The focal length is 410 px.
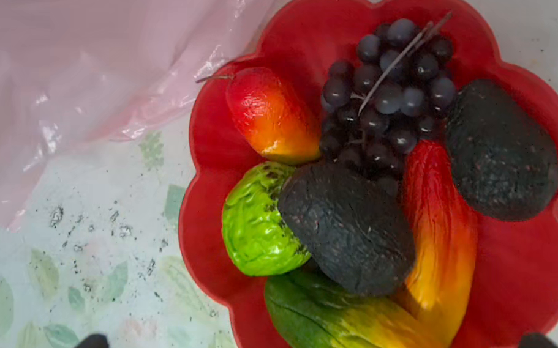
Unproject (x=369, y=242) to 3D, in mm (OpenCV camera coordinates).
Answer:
(48, 33, 219)

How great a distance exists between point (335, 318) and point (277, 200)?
71 millimetres

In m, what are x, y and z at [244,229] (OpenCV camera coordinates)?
(-0.021, 0.032, 0.267)

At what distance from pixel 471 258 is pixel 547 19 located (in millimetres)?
170

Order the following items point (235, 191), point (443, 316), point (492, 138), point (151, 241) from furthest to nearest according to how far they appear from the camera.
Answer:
1. point (151, 241)
2. point (235, 191)
3. point (443, 316)
4. point (492, 138)

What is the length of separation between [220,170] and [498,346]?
0.202m

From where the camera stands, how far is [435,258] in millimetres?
243

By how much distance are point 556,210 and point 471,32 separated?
0.111 metres

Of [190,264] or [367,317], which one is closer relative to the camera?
[367,317]

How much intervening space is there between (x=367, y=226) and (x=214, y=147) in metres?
0.131

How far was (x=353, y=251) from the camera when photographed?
222mm

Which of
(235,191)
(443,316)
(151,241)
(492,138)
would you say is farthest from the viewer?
(151,241)

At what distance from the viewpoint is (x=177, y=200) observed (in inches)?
13.95

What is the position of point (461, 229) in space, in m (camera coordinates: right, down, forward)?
(0.114, 0.032, 0.253)

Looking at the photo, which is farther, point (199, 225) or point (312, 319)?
point (199, 225)

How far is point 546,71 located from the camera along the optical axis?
27.3cm

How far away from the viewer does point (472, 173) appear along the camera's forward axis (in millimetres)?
225

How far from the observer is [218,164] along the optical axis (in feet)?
0.990

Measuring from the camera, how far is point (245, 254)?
26.7 cm

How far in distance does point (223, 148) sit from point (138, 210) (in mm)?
108

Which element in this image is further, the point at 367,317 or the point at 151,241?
the point at 151,241

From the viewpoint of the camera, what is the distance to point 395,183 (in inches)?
10.45

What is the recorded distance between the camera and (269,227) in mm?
256
